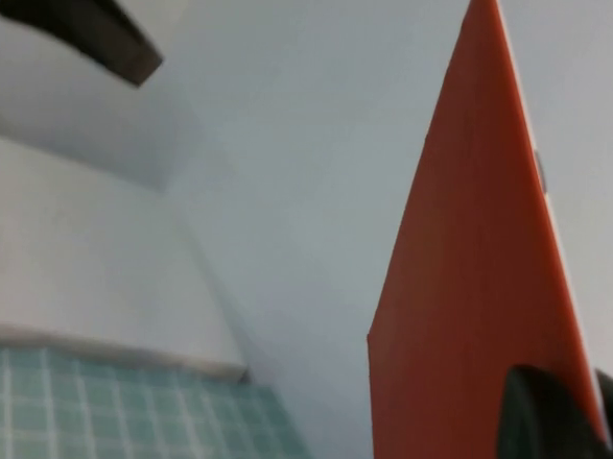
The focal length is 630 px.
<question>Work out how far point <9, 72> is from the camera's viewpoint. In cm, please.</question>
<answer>101.1</answer>
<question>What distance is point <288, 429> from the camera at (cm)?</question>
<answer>79.3</answer>
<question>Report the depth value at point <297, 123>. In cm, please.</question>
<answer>86.9</answer>
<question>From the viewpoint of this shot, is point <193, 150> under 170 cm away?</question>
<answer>yes</answer>
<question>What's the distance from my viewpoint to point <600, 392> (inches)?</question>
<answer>3.9</answer>
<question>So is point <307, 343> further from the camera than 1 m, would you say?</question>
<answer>no</answer>
